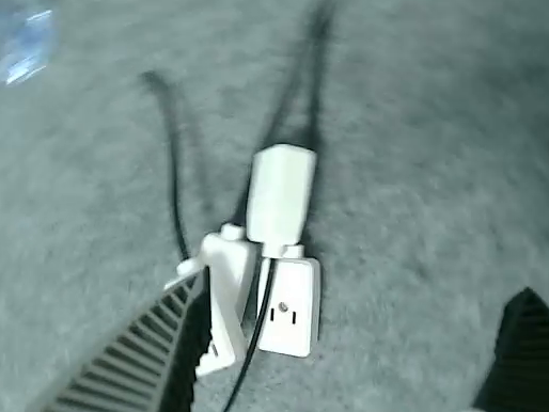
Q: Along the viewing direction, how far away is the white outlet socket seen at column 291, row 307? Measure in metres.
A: 0.240 m
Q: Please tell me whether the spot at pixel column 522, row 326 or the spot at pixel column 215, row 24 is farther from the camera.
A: the spot at pixel column 215, row 24
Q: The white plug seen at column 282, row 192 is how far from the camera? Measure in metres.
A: 0.231 m
